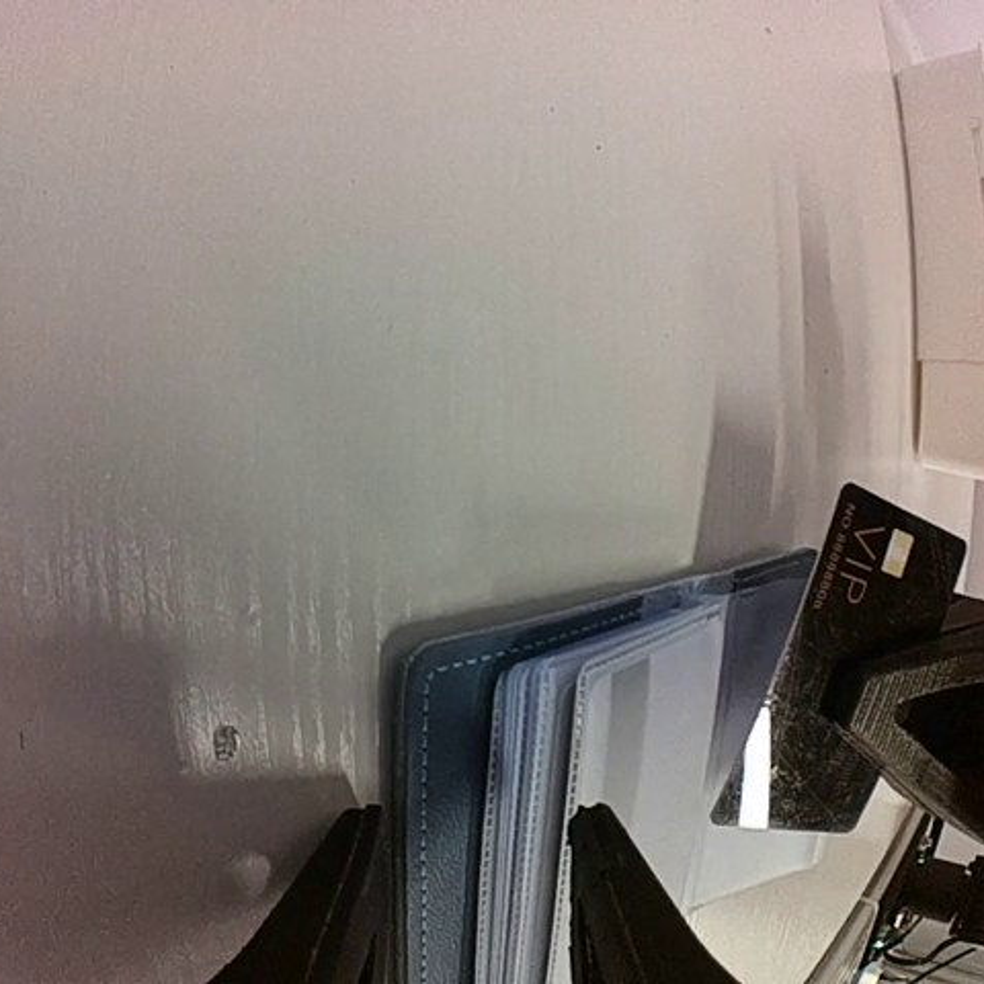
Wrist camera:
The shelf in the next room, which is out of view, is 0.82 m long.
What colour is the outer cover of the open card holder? The outer cover is dark blue.
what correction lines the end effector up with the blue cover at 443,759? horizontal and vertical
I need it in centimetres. Roughly 0.4 centimetres left and 0.6 centimetres up.
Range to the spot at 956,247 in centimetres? I'd estimate 30.8 centimetres.
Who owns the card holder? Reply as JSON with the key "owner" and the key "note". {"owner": null, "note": "The photo doesn't show who owns the card holder, so I can't tell."}
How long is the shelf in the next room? The shelf in the next room is 0.82 m long.
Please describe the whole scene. An open card holder with clear plastic sleeves lies on a pale, slightly shiny surface, with black gripper fingers at the bottom edge of the view. On the right, another black gripper holds a dark card over the holder. Some wiring can be seen in the lower right corner.
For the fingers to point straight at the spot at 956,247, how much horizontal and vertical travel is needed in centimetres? 26.5 centimetres right and 7.2 centimetres up to line up with the spot at 956,247.
